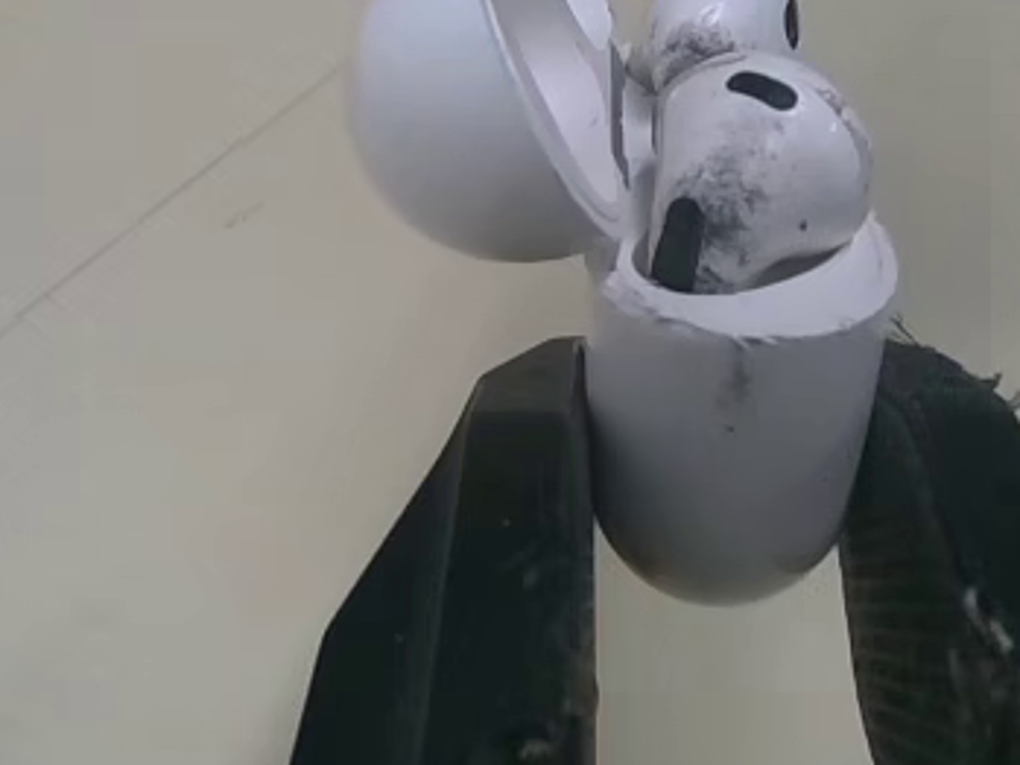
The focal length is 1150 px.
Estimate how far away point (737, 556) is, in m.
0.078
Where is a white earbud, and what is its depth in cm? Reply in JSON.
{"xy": [764, 153], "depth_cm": 6.8}
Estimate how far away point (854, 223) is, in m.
0.071
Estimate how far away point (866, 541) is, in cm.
7.6
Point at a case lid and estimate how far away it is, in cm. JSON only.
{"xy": [489, 68], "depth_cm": 6.8}
